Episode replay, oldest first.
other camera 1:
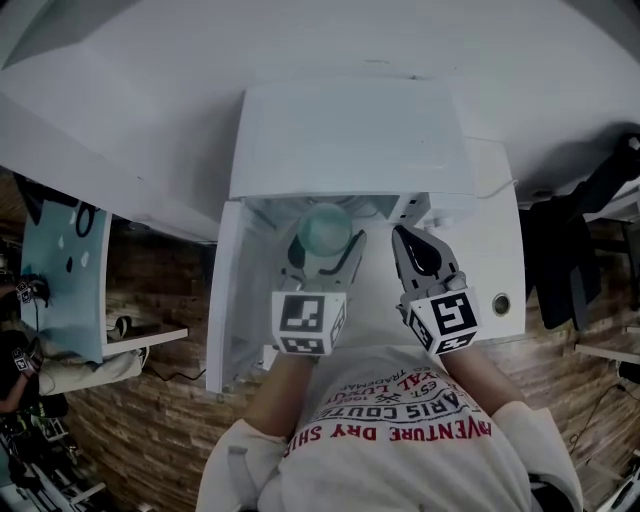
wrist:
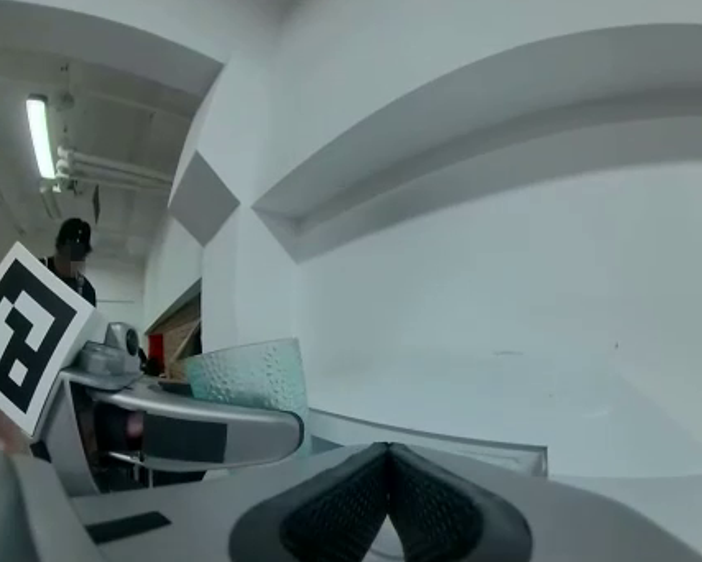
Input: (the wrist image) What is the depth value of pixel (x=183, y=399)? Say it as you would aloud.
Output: ten centimetres
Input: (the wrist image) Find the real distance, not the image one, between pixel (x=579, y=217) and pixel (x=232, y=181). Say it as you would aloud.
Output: eighty-four centimetres
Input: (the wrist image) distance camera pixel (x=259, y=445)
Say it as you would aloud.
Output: ten centimetres
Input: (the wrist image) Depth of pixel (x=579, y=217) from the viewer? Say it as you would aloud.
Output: thirty centimetres
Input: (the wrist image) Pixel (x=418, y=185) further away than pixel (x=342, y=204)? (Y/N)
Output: N
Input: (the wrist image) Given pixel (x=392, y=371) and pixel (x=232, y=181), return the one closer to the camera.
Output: pixel (x=392, y=371)
